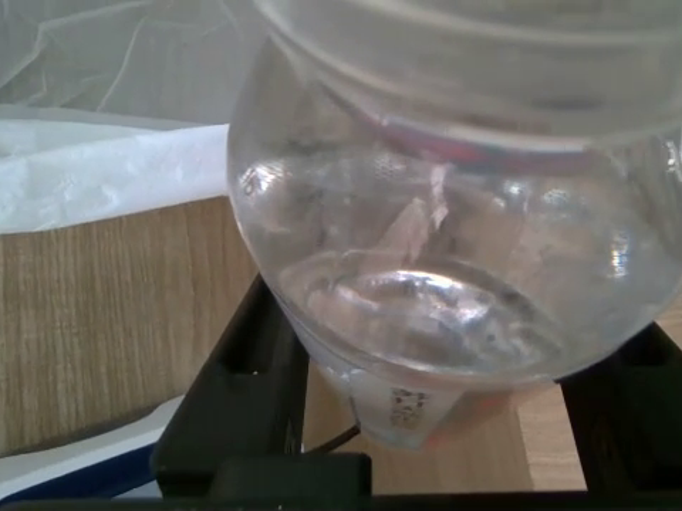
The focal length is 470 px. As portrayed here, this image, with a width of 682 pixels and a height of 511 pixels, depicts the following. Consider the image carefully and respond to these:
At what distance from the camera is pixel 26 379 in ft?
0.63

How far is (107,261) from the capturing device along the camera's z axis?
8.65 inches

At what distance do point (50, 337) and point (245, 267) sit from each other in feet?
0.32

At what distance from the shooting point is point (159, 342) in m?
0.23

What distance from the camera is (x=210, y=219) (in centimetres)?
25.7

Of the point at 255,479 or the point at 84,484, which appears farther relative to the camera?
the point at 84,484

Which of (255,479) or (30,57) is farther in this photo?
(30,57)

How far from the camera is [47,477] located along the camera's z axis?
13.9cm

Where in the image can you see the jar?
[469, 256]

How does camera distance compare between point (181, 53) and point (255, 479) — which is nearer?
point (255, 479)

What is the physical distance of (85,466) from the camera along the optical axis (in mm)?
145

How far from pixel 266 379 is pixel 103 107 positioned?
0.659 ft

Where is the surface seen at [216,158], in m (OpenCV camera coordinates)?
(-0.046, -0.036, 0.179)

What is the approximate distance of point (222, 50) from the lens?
11.00 inches

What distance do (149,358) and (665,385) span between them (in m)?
0.21

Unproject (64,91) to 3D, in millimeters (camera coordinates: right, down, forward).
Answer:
(-124, -74, 221)

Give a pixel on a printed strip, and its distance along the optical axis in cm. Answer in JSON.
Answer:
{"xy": [405, 412], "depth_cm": 9.4}

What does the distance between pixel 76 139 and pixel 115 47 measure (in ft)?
0.31

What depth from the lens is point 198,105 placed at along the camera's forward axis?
0.862 ft
